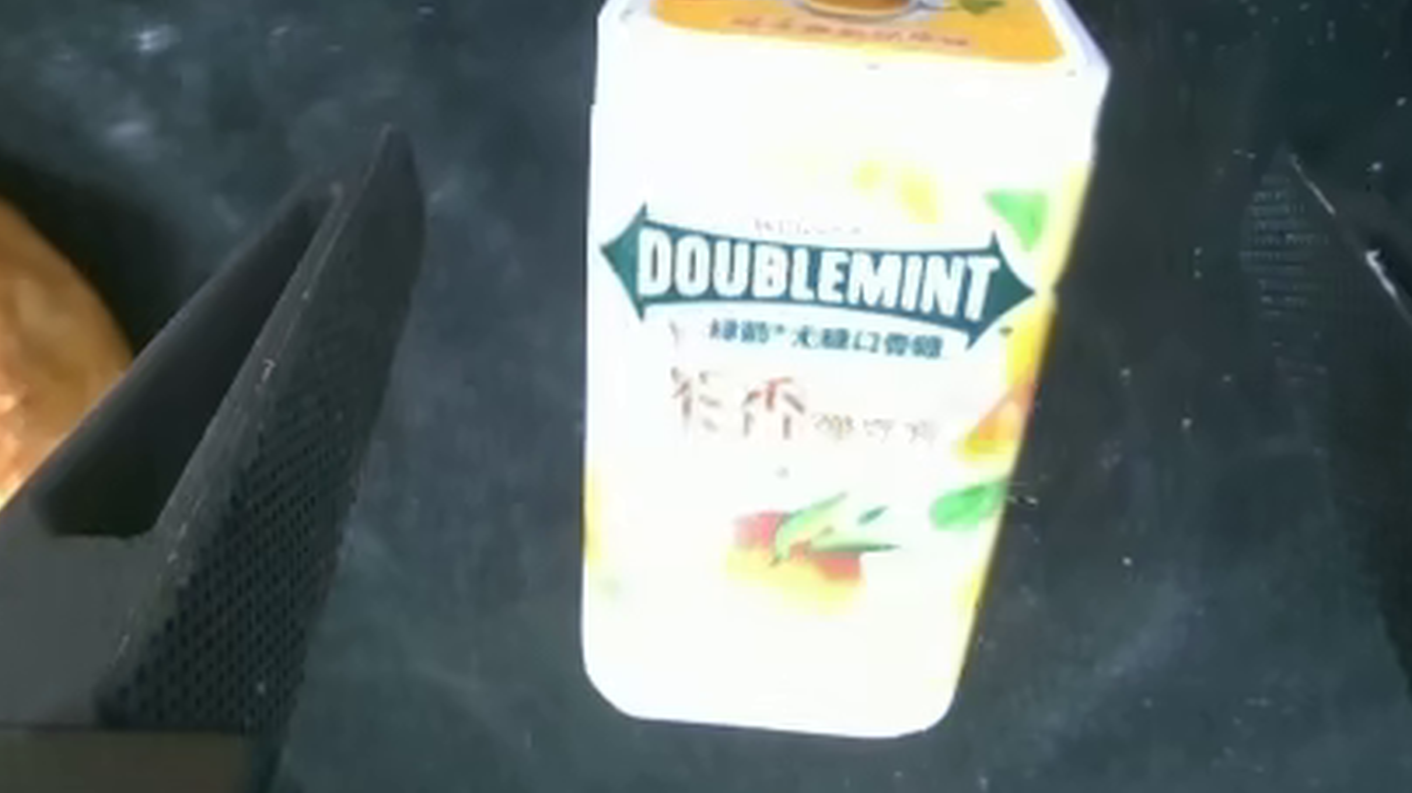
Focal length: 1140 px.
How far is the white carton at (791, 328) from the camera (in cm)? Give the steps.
Actual size ≈ 3.8 cm
Edges: (587, 311), (1043, 351)
Size in the image = √((1043 − 587)² + (351 − 311)²) = 458 px
Distance = focal length × actual size ÷ size in the image = 1140 × 3.8 ÷ 458 = 9.5 cm
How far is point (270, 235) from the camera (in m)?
0.104
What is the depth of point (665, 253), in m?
0.092
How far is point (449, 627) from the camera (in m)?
0.171
